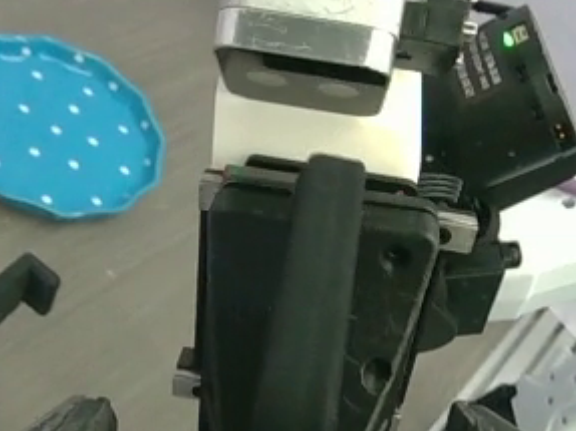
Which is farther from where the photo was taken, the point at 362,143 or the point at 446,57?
the point at 362,143

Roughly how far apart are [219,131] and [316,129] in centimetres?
2.7

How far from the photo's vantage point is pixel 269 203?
0.686 feet

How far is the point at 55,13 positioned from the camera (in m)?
0.805

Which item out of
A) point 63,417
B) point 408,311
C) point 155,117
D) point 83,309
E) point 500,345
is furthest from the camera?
point 500,345

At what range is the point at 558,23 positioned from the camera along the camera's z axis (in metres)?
0.786

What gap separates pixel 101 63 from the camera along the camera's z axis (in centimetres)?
76.0

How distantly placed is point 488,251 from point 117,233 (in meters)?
0.420

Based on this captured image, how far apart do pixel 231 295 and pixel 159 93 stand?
2.056ft

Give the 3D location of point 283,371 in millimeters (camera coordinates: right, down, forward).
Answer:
(-1, 24, 119)

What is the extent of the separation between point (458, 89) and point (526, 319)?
67.0 centimetres

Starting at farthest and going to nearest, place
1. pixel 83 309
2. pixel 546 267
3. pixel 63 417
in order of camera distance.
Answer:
1. pixel 83 309
2. pixel 546 267
3. pixel 63 417

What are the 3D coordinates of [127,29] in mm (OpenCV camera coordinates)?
(-165, -190, 842)

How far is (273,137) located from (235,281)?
0.042 m

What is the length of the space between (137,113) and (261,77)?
585 mm

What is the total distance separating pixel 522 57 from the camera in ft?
0.927

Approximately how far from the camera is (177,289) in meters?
0.681

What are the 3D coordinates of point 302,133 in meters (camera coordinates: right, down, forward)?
(0.004, -0.022, 0.219)

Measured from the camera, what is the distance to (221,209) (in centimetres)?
20.6

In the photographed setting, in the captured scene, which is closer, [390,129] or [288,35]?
[288,35]

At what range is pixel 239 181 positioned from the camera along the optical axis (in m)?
0.214

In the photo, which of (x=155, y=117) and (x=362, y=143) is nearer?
(x=362, y=143)

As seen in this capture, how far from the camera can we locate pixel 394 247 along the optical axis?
20.5 centimetres
